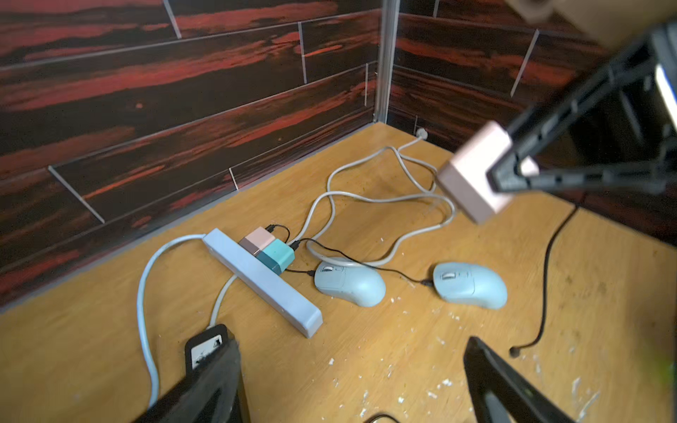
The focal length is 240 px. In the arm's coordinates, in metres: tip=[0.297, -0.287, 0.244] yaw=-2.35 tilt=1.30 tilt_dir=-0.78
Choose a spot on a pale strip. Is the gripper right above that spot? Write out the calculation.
Pale strip: pixel (264, 282)
Going straight down, the gripper lands: below the picture
Gap right in the picture ≈ -0.114 m
Gap up in the picture ≈ 0.145 m
Picture right, in the arm's axes = (cos(yaw), sin(yaw)) = (cos(-2.35), sin(-2.35)) = (-0.703, -0.711)
Picture up, in the arm's axes = (-sin(yaw), cos(yaw)) = (0.711, -0.703)
Move = gap right · picture right + gap up · picture up = -0.114 · (-0.703, -0.711) + 0.145 · (0.711, -0.703) = (0.183, -0.021) m
New position = tip + move = (0.297, -0.287) + (0.183, -0.021) = (0.480, -0.308) m
Length of the move = √(0.183² + (-0.021)²) = 0.184 m
Lined up (within 0.02 m)? 0.184 ≥ 0.02, so no
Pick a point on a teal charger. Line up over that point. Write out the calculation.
Teal charger: pixel (278, 256)
Going straight down, the gripper lands: below the picture
Gap right in the picture ≈ -0.103 m
Gap up in the picture ≈ 0.187 m
Picture right, in the arm's axes = (cos(yaw), sin(yaw)) = (cos(-2.35), sin(-2.35)) = (-0.703, -0.711)
Picture up, in the arm's axes = (-sin(yaw), cos(yaw)) = (0.711, -0.703)
Move = gap right · picture right + gap up · picture up = -0.103 · (-0.703, -0.711) + 0.187 · (0.711, -0.703) = (0.205, -0.058) m
New position = tip + move = (0.297, -0.287) + (0.205, -0.058) = (0.502, -0.345) m
Length of the move = √(0.205² + (-0.058)²) = 0.213 m
Lined up already (within 0.02 m)? 0.213 ≥ 0.02, so no
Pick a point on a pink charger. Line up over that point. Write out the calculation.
Pink charger: pixel (256, 238)
Going straight down, the gripper lands: below the picture
Gap right in the picture ≈ -0.143 m
Gap up in the picture ≈ 0.217 m
Picture right, in the arm's axes = (cos(yaw), sin(yaw)) = (cos(-2.35), sin(-2.35)) = (-0.703, -0.711)
Picture up, in the arm's axes = (-sin(yaw), cos(yaw)) = (0.711, -0.703)
Move = gap right · picture right + gap up · picture up = -0.143 · (-0.703, -0.711) + 0.217 · (0.711, -0.703) = (0.255, -0.051) m
New position = tip + move = (0.297, -0.287) + (0.255, -0.051) = (0.552, -0.338) m
Length of the move = √(0.255² + (-0.051)²) = 0.260 m
Lined up already (within 0.02 m)? 0.260 ≥ 0.02, so no
